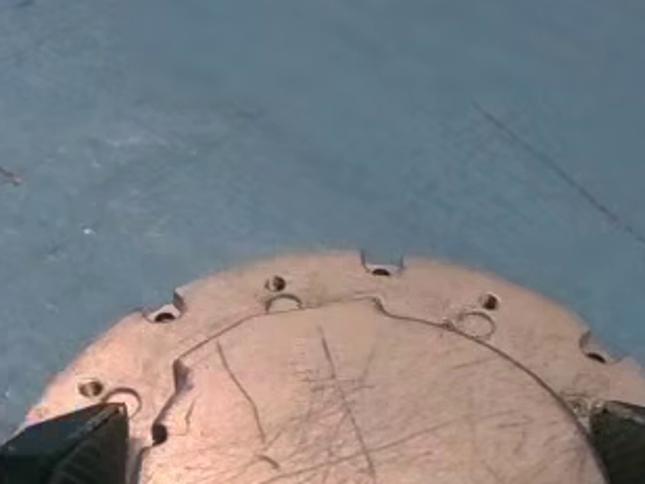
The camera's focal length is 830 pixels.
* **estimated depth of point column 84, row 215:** 18.2 cm
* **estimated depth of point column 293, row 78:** 22.1 cm
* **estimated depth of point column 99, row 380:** 11.1 cm
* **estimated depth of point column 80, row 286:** 16.7 cm
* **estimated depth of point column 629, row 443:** 9.4 cm
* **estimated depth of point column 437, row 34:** 23.7 cm
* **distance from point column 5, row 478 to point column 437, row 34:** 19.0 cm
